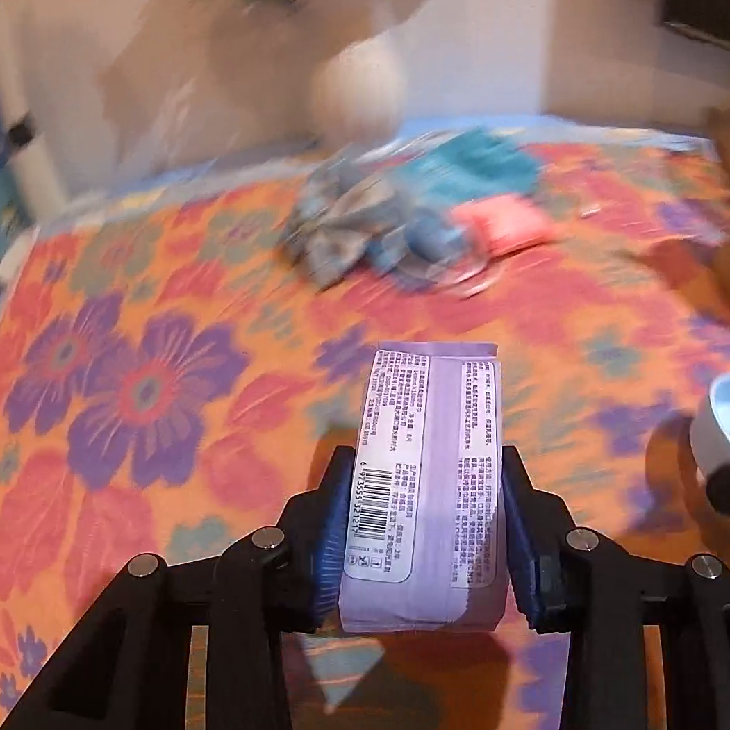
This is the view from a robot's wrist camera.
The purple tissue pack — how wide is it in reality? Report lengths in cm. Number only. 3.6
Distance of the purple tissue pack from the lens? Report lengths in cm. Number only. 8.9
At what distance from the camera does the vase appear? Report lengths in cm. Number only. 31.1
